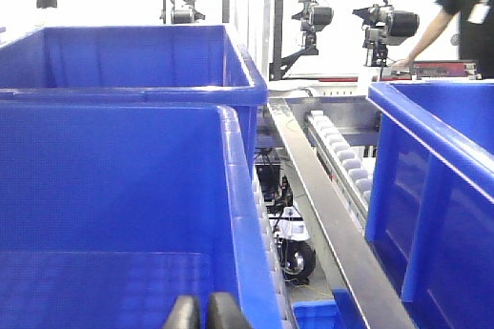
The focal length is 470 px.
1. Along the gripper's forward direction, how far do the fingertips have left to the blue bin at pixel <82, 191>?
32.7 centimetres
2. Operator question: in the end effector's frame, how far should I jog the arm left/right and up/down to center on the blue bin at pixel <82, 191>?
11.2 centimetres to the left and 8.0 centimetres down
